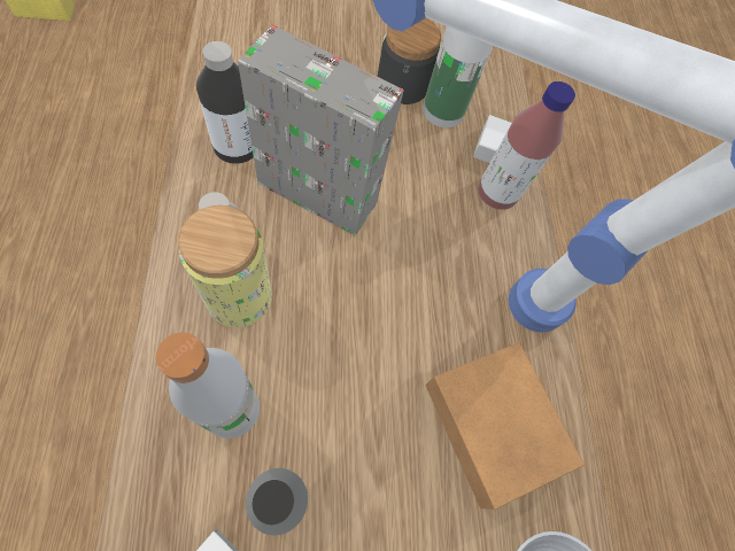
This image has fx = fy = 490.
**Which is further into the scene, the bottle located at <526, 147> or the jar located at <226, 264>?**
the bottle

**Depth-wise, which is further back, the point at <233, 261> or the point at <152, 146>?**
the point at <152, 146>

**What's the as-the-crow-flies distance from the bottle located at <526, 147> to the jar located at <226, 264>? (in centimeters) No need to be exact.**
36 centimeters

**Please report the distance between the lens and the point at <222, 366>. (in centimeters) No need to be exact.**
37 centimeters

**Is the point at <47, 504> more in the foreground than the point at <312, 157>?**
no

